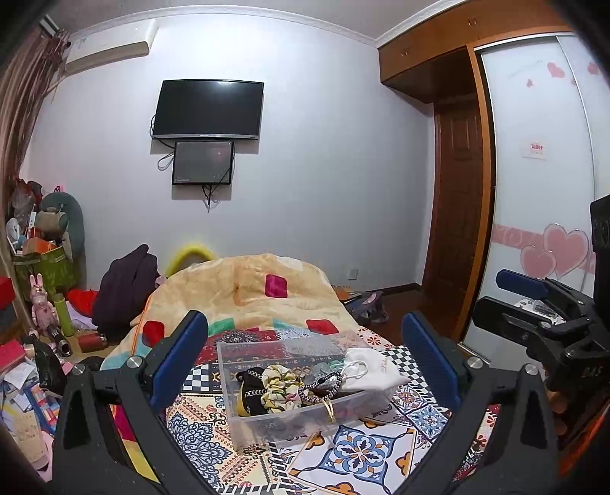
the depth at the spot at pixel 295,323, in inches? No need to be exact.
About 27 in from the camera.
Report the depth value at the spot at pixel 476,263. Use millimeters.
Roughly 1082 mm.
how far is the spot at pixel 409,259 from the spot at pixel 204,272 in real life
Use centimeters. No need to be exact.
Just about 205 cm.
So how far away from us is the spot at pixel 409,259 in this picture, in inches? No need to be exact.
I'd say 89 in.
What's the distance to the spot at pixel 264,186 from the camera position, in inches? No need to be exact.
The depth is 62 in.
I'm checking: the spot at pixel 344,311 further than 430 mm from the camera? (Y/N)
Y
